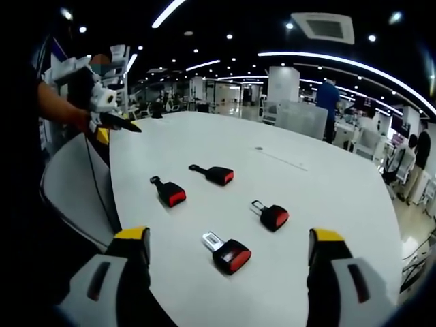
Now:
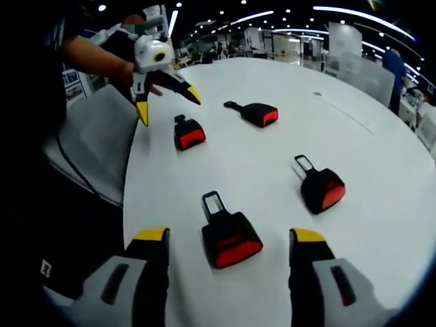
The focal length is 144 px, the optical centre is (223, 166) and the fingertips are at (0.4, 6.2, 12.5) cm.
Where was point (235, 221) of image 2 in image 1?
[230, 244]
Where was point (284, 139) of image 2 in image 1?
[240, 192]
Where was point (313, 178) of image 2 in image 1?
[266, 212]
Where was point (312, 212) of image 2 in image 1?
[271, 230]
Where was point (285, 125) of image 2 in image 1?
[238, 181]
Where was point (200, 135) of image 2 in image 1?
[183, 196]
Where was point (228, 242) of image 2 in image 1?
[231, 256]
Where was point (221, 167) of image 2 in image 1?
[204, 217]
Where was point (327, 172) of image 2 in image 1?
[274, 206]
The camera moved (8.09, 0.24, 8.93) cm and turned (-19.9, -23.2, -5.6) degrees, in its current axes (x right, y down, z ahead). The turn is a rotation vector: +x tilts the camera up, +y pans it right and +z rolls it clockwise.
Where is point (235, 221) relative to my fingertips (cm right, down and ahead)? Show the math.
Same point in image 1: (230, 244)
Lens distortion: large, but it mostly cancels out here
Corrected for the turn = (230, 244) rotated by (19.9, 23.2, 5.6) degrees = (283, 194)
Parallax in x = 283 - 235 = 48 px
Pixels from centre = 283 - 223 = 60 px
Depth = (focal length * move right - pixels from centre * move ahead) / parallax = (144 * 8.09 - 60 * 8.93) / 48 = (1164.96 - 535.8) / 48 = 629.16 / 48 = 13.1 cm
Right of the camera ≈ 1.2 cm
Down from the camera ≈ 5.2 cm
Offset = (right, down, depth) - fingertips = (1.2, 5.2, 13.1) - (0.4, 6.2, 12.5) = (0.8, -1.0, 0.6) cm
Would closing now pinch that exact spot? maybe
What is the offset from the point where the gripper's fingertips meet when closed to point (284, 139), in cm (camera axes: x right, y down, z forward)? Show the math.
Same point in image 1: (240, 192)
Lens distortion: too large to triangulate
Depth ≈ 23.7 cm
Right of the camera ≈ 10.9 cm
Down from the camera ≈ -4.8 cm
Offset = (right, down, depth) - fingertips = (10.9, -4.8, 23.7) - (0.4, 6.2, 12.5) = (10.5, -11.0, 11.2) cm
Would closing now pinch that exact spot? no
